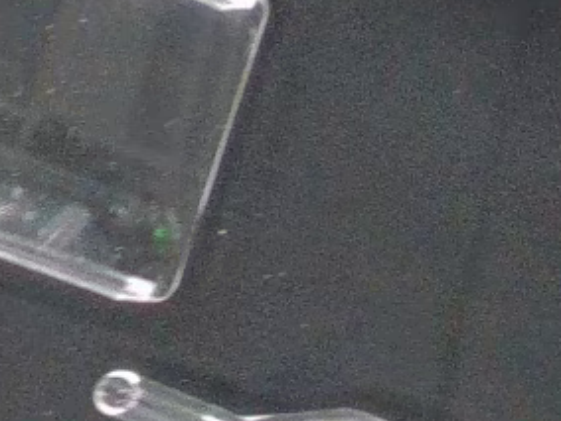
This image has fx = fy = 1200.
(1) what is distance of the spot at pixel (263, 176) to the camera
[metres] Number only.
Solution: 0.334
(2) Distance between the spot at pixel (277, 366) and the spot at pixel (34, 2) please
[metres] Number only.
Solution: 0.120
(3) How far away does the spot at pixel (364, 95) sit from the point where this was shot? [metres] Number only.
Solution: 0.349
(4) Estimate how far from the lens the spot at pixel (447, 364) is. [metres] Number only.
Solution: 0.333
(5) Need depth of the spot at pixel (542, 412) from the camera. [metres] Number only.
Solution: 0.336
